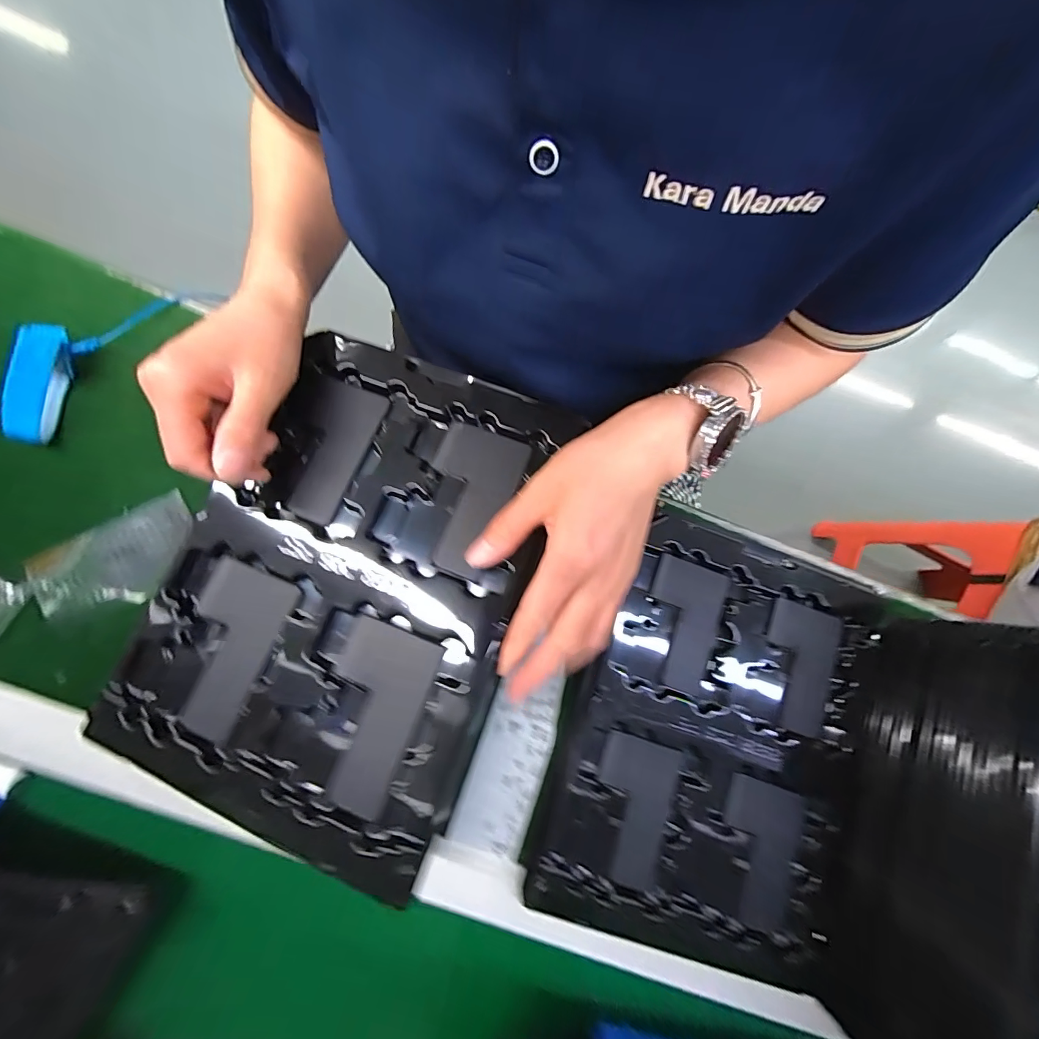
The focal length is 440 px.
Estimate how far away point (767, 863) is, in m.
0.317
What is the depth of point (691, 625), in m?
0.339
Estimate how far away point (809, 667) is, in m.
0.343
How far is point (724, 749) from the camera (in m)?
0.311
